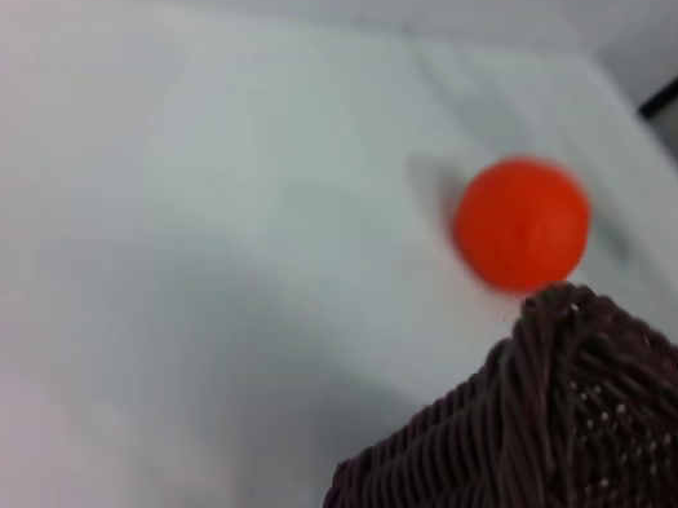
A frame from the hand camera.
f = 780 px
open gripper how much for the orange (centimetres)? Roughly is fine. Spell it out. -> Eight centimetres.
Estimate depth: the orange. Use centimetres. Roughly is fine. Spell it out. -> Forty-five centimetres.
